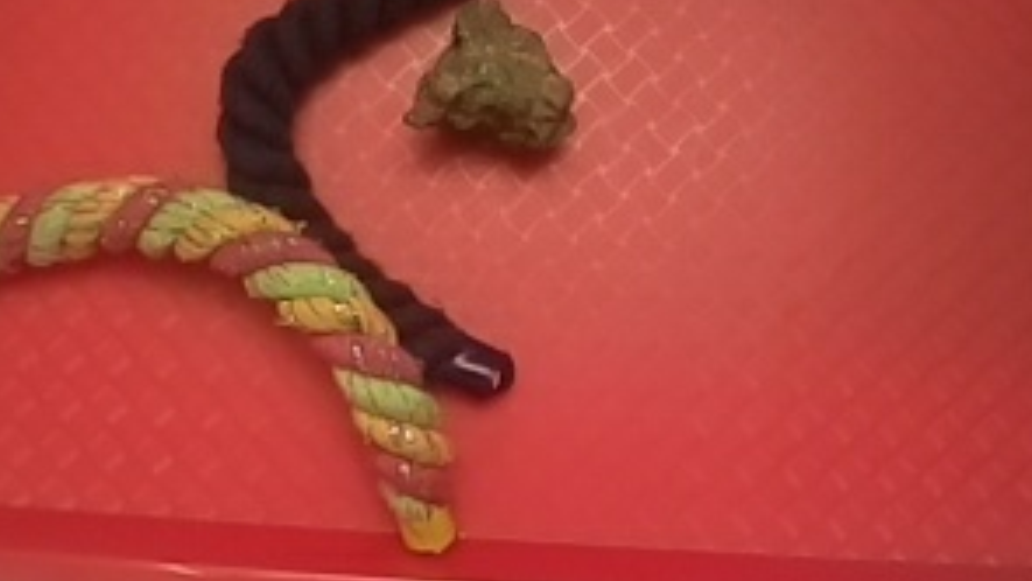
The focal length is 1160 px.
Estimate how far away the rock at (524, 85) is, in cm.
25.5
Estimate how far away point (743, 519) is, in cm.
27.2
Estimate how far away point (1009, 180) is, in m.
0.275
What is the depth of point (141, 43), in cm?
28.7
